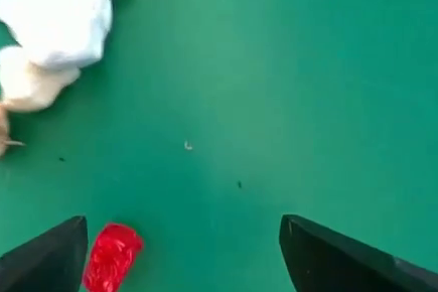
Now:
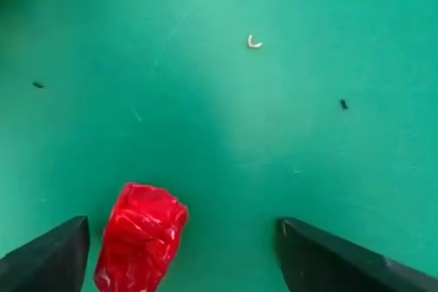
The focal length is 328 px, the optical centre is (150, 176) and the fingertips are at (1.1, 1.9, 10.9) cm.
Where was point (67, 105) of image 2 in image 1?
[77, 171]
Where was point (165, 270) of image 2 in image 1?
[125, 274]
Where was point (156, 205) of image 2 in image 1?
[123, 236]
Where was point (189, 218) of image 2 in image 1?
[145, 247]
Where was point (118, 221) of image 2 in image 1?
[99, 243]
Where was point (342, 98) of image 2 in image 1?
[239, 181]
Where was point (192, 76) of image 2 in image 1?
[152, 161]
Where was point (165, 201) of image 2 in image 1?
[129, 234]
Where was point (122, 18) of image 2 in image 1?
[115, 126]
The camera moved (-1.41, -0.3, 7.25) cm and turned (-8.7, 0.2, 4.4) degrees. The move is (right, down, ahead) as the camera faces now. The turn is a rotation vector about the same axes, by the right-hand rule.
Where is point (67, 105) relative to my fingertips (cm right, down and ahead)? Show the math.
In image 1: (77, 171)
Lens distortion: small, but the parallax is too slight for a reliable depth
Depth ≈ 10.8 cm
Right of the camera = (x - centre x) · depth / focal length = (67 - 150) · 10.8 / 328 = -2.7 cm
Down from the camera = (y - centre y) · depth / focal length = (105 - 176) · 10.8 / 328 = -2.3 cm
From the fingertips = (right, down, depth) - fingertips = (-2.7, -2.3, 10.8) - (1.1, 1.9, 10.9) = (-3.8, -4.2, -0.1) cm
If I closed now, would that point be between the fingertips? no
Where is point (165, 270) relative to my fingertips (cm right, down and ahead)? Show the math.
In image 1: (125, 274)
Lens distortion: small
Without the rotation = (125, 274) rotated by (8.7, -0.2, -4.4) degrees = (130, 223)
Shift in y = 223 - 270 = -47 px
Pixels from centre = 223 - 176 = 47 px
Depth = (focal length · move down - pixels from centre · move ahead) / shift = (328 · (-0.3) - 47 · 7.25) / (-47) = (-98.4 - 340.75) / (-47) = -439.15 / (-47) = 9.3 cm
Right of the camera = (x - centre x) · depth / focal length = (165 - 150) · 9.3 / 328 = 0.4 cm
Down from the camera = (y - centre y) · depth / focal length = (270 - 176) · 9.3 / 328 = 2.7 cm
From the fingertips = (right, down, depth) - fingertips = (0.4, 2.7, 9.3) - (1.1, 1.9, 10.9) = (-0.7, 0.8, -1.6) cm
If I closed now, would that point be between the fingertips? yes
